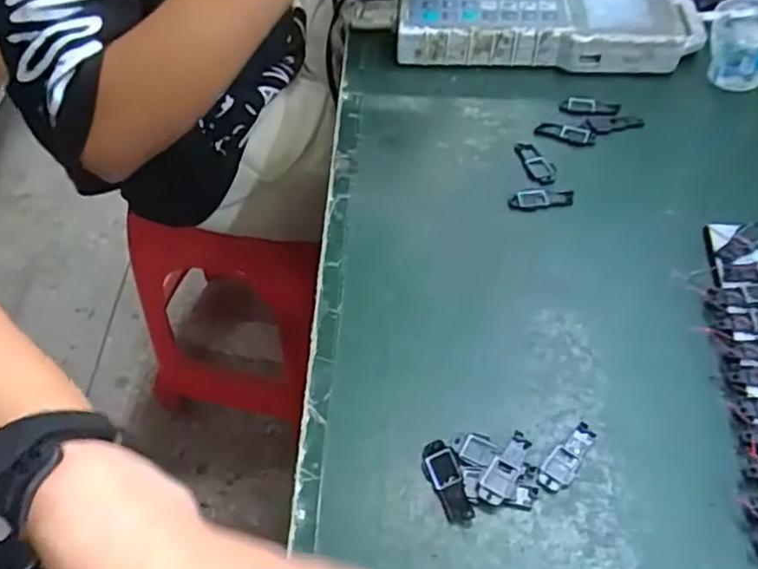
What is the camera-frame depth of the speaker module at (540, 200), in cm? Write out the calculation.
Opposite edges: (507, 201), (573, 200)
Real size across the line of sight ≈ 4.2 cm
Size in pixels = sqrt((573 - 507)^2 + (201 - 200)^2) = 66 px
Focal length ≈ 680 px
Depth = focal length * real size / size in pixels = 680 * 4.2 / 66 = 43.3 cm
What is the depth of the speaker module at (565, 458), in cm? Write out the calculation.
Opposite edges: (588, 425), (543, 490)
Real size across the line of sight ≈ 3.7 cm
Size in pixels = sqrt((588 - 543)^2 + (490 - 425)^2) = 79 px
Depth = focal length * real size / size in pixels = 680 * 3.7 / 79 = 31.8 cm
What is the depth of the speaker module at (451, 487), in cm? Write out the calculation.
Opposite edges: (432, 441), (462, 526)
Real size across the line of sight ≈ 4.2 cm
Size in pixels = sqrt((462 - 432)^2 + (526 - 441)^2) = 90 px
Depth = focal length * real size / size in pixels = 680 * 4.2 / 90 = 31.7 cm
